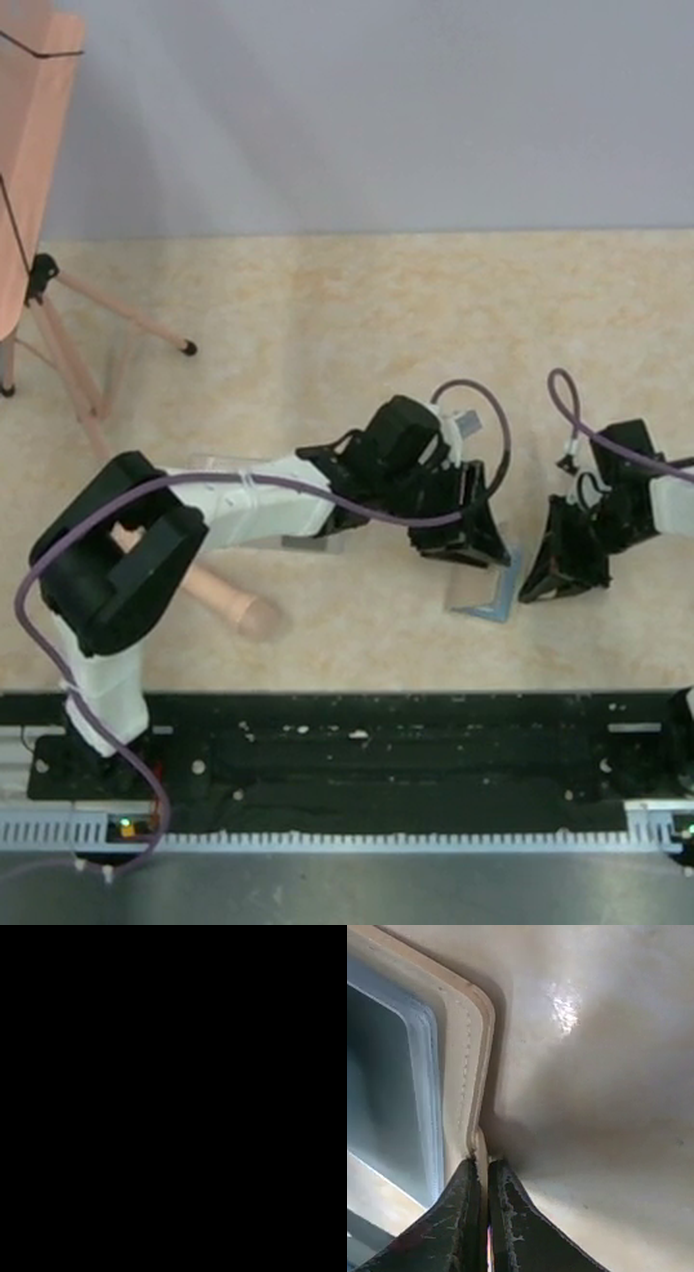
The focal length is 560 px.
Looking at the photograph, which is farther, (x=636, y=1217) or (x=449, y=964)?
(x=636, y=1217)

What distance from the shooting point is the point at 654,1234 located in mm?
130

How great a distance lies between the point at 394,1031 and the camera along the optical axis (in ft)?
0.397

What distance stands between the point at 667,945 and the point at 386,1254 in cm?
6.1

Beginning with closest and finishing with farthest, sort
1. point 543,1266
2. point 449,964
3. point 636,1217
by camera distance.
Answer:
point 543,1266
point 449,964
point 636,1217

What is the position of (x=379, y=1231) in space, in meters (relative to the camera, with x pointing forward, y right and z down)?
(0.265, -0.067, 0.063)

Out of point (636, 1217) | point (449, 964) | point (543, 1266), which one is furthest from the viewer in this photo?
point (636, 1217)

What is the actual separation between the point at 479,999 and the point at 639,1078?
3.2cm

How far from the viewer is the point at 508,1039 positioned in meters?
0.109

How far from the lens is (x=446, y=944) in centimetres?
9.9

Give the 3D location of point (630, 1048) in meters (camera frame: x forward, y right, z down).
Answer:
(0.093, 0.018, -0.008)

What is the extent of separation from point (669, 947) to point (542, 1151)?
0.067m

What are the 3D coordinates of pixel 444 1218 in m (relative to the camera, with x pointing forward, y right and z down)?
(0.101, -0.014, 0.022)

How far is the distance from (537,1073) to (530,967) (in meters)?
0.026

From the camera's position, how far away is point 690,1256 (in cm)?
12.8

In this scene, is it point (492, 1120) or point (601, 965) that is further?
point (492, 1120)

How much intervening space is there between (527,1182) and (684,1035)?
0.242 feet

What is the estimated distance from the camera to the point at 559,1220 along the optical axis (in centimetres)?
15.3

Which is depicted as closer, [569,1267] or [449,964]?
[569,1267]

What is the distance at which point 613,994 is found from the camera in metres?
0.087

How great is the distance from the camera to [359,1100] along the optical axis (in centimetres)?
15.5

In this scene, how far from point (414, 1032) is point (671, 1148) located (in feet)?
0.186

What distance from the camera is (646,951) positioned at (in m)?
0.078
